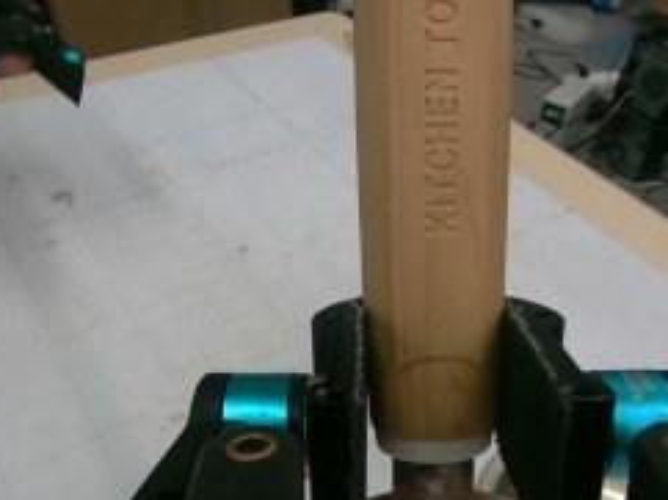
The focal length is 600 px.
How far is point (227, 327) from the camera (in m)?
0.381
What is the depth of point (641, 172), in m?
1.606
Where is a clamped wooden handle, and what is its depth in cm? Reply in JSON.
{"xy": [434, 205], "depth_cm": 9.2}
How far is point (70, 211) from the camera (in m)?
0.453
